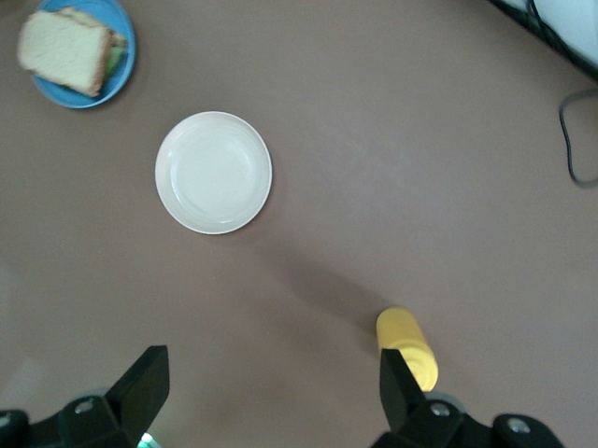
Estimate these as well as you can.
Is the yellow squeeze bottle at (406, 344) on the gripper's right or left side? right
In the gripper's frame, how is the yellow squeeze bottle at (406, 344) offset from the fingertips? 138mm right, 111mm down and 250mm forward
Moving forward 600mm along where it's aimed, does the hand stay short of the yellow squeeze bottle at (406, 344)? no
